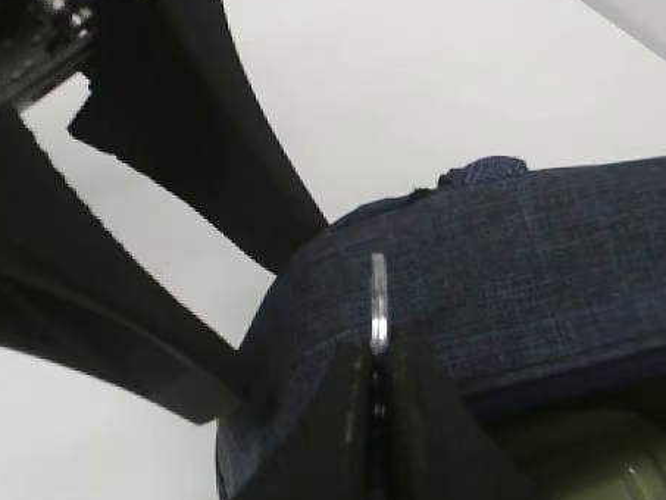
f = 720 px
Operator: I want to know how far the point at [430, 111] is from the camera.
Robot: 501 millimeters
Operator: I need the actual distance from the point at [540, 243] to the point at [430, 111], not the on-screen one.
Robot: 340 millimeters
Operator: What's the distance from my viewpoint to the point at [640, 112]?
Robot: 501 millimeters
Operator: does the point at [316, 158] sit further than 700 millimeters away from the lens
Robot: no
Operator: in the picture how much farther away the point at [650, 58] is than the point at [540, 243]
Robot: 371 millimeters
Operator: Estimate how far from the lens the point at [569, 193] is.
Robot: 182 millimeters
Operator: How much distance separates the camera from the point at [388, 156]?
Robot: 468 millimeters
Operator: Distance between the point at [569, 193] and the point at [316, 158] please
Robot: 297 millimeters
